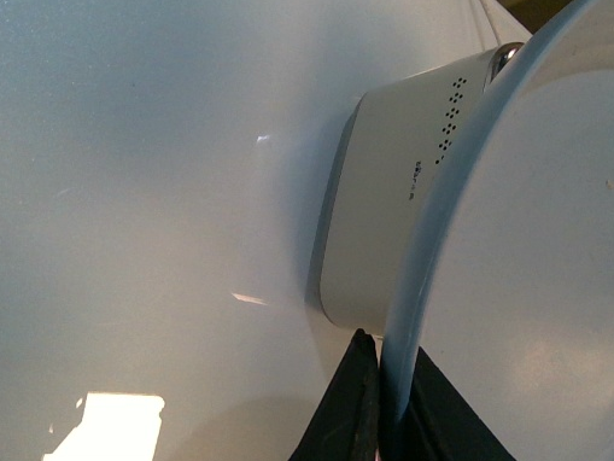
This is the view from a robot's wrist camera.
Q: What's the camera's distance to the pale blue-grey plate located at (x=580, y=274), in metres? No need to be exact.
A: 0.14 m
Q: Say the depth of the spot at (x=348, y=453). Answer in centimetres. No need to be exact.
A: 7 cm
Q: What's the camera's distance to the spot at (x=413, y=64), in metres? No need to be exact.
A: 0.55 m
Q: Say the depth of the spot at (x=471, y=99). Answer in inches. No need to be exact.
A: 14 in
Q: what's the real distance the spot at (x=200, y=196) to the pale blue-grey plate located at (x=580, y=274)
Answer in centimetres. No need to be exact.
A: 32 cm
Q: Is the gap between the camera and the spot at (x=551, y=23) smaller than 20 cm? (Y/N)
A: Y
